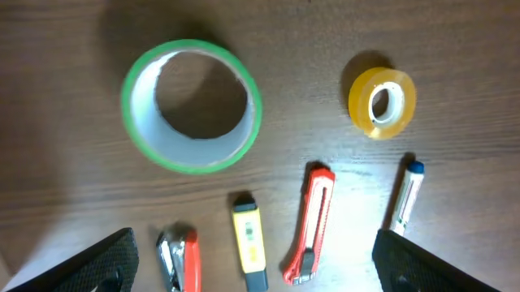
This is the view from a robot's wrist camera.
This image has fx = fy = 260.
[request] I need the approach-axis distance from the fingertips to the red cutter at pixel [309, 223]. In centimeters, please. Round it. Answer in a sentence.
[reply] In the pointing direction, the distance still to close between the jaws and the red cutter at pixel [309, 223] is 14 cm.
[request] Is the white pen left or right of the gripper, and by how much? In centimeters, please. Round it. Answer in a sentence.
[reply] Seen from the wrist camera, the white pen is offset from the fingertips by 15 cm right.
[request] Determine whether the gripper is lined up with the green tape roll at pixel [192, 105] to a tolerance of 3 cm.
[reply] Nope
[request] sideways and vertical correction to aim the gripper at the smaller yellow tape roll at pixel [382, 102]? In centimeters, please. Round it. Answer in a sentence.
[reply] Aiming the tool tip at the smaller yellow tape roll at pixel [382, 102] without moving forward requires 11 cm right and 1 cm up.
[request] Sideways move to line up with the red cutter at pixel [309, 223], please. In centimeters, please. Round it. Answer in a sentence.
[reply] Measured sideways from the fingers, the position of the red cutter at pixel [309, 223] is 5 cm right.
[request] how far do the fingers have to go forward to get to the yellow cutter at pixel [249, 242]
In centimeters, please. Round it. Answer in a sentence.
[reply] The forward offset of the yellow cutter at pixel [249, 242] from the gripper's fingertips along the approach axis is 13 cm.
[request] In the tool frame, what's the up/down move from the current aim to the yellow cutter at pixel [249, 242]? In centimeters, please. Round it. Answer in a sentence.
[reply] In the gripper's frame, the yellow cutter at pixel [249, 242] sits relative to its pointing line, up or down, at 13 cm down.
